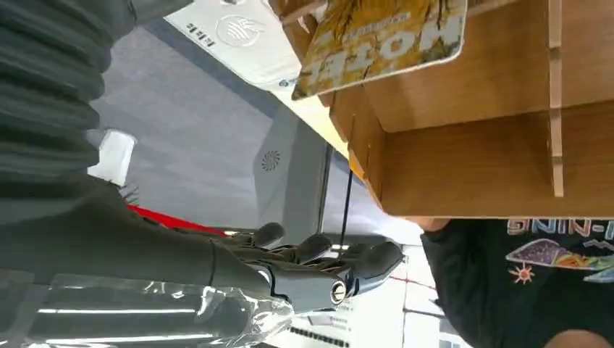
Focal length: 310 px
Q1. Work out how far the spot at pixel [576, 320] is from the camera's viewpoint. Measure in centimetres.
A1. 58.7

